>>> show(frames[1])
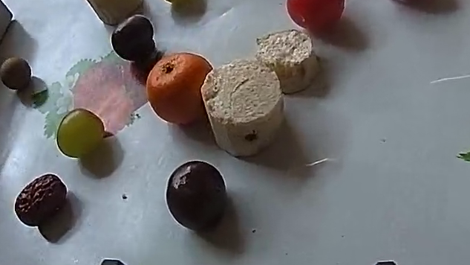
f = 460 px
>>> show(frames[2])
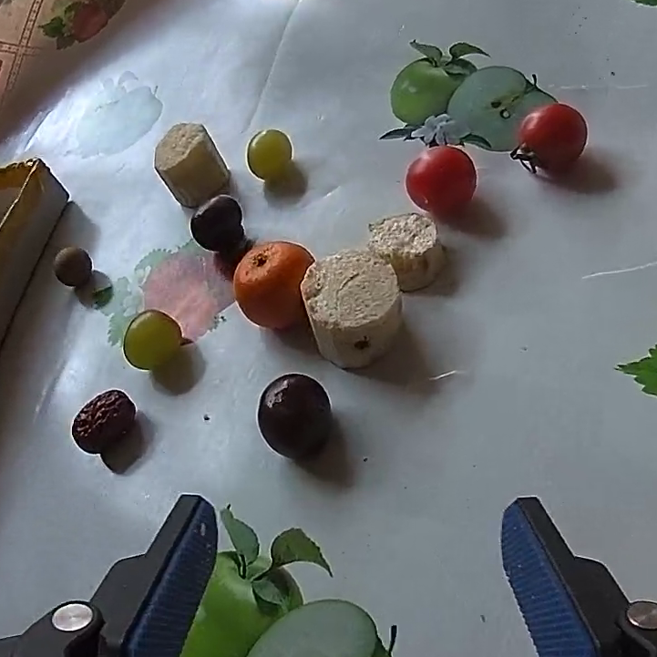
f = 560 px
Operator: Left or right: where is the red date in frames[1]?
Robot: left
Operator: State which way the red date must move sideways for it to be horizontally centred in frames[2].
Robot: right
